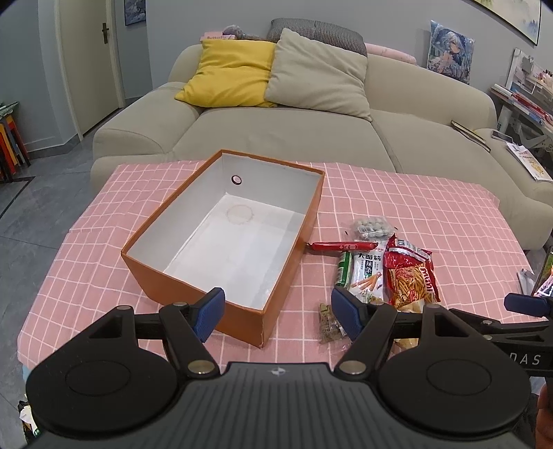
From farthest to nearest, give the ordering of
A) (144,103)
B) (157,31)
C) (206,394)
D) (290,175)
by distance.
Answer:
(157,31), (144,103), (290,175), (206,394)

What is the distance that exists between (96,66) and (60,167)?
1136 millimetres

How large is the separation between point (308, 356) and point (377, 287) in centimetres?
16.0

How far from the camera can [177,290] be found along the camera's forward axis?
296mm

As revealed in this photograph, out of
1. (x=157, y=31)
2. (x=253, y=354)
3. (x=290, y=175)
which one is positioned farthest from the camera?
(x=157, y=31)

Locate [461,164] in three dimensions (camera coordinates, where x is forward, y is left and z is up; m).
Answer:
(0.778, -0.700, 0.255)

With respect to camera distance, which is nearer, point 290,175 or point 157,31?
point 290,175

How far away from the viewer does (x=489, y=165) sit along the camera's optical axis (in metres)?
0.818

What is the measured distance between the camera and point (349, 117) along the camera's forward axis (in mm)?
926

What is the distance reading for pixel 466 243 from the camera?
49.3 centimetres

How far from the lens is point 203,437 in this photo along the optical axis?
3.7cm

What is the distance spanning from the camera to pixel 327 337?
338mm

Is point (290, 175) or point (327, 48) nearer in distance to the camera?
point (290, 175)

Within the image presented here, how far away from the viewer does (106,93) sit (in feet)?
6.373

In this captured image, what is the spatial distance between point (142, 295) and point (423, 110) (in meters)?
1.438

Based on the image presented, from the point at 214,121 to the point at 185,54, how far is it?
591 mm

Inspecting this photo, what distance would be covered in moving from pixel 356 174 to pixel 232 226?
0.366 metres

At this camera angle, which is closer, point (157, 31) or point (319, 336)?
point (319, 336)

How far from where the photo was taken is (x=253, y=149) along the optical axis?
0.726 metres

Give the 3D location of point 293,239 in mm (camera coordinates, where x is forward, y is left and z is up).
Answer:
(477, -29, -16)

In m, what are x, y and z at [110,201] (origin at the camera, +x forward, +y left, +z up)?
(0.530, 0.405, 0.071)

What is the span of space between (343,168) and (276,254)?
360 mm

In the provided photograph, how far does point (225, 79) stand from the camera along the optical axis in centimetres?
90.5
